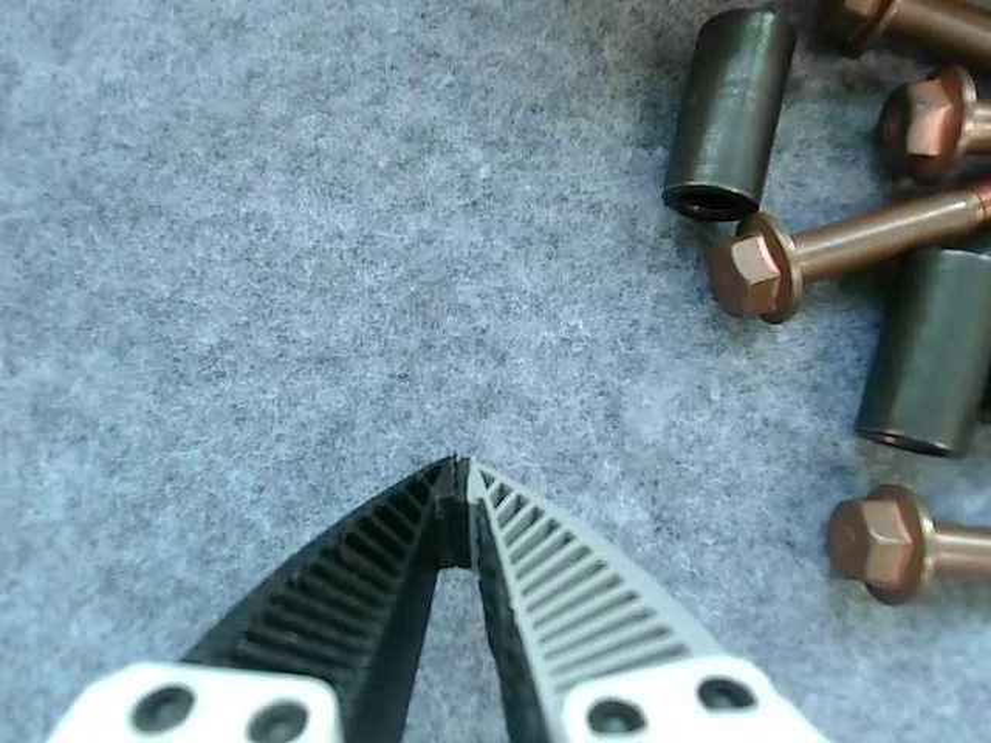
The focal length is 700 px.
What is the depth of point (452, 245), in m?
0.127
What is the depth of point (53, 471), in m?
0.125
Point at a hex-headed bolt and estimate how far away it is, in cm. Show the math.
Pixel: (869, 542)
Endpoints: (891, 484), (923, 588)
Apparent span = √((923 − 891)² + (588 − 484)²) = 109 px
True span ≈ 1.6 cm
Depth = focal length × true span / apparent span = 700 × 1.6 / 109 = 10.3 cm
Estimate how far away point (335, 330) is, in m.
0.127
